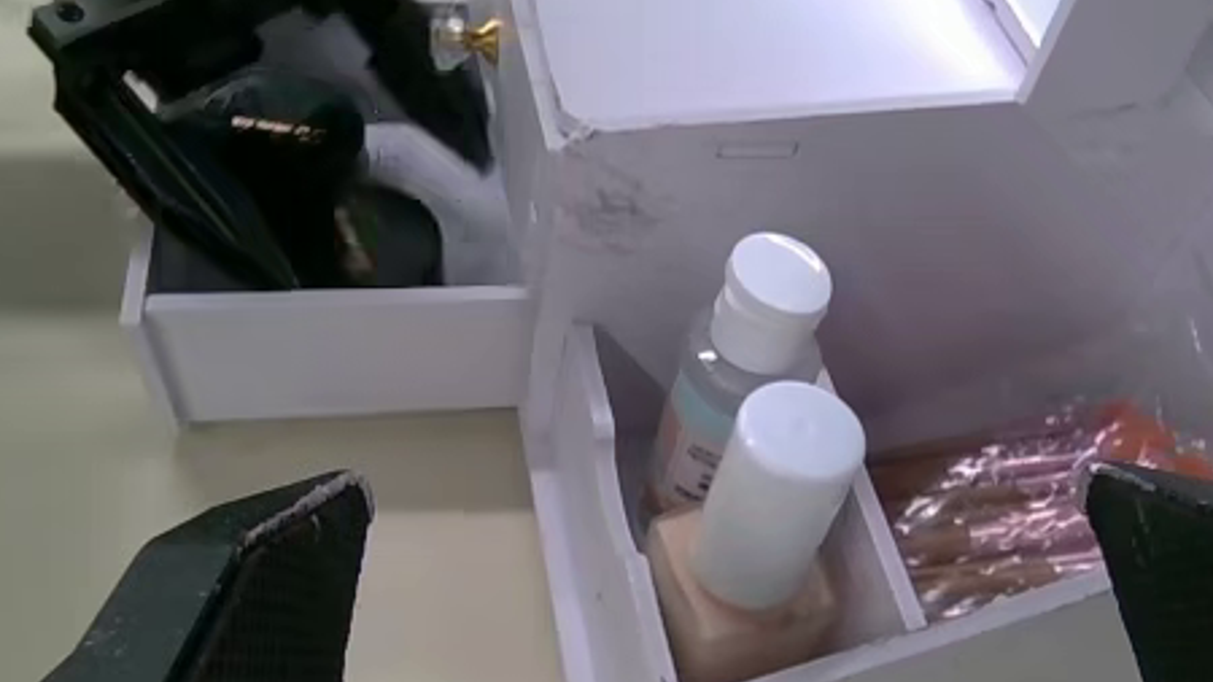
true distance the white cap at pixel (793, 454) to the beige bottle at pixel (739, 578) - 0.032 metres.
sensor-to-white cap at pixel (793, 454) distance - 0.188 metres.
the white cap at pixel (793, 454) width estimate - 0.023 metres.
